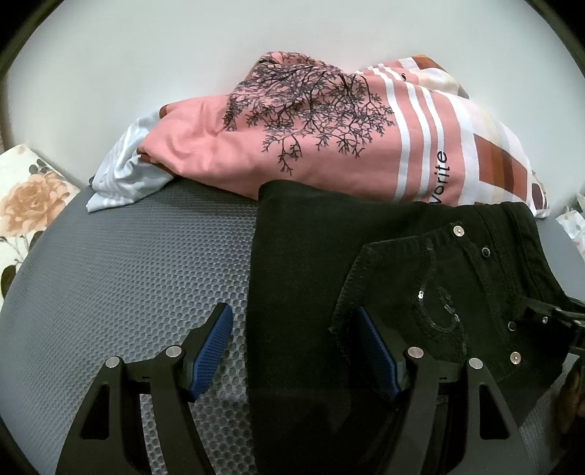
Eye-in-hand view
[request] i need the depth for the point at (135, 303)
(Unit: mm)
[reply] 141mm.
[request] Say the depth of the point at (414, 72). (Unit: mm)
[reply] 203mm.
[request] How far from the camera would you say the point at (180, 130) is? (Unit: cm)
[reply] 20.0cm.
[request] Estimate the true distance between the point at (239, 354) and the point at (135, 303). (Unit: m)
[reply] 0.095m.
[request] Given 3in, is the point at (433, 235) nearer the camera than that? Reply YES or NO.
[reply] NO.
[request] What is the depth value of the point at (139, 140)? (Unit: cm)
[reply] 21.8cm.
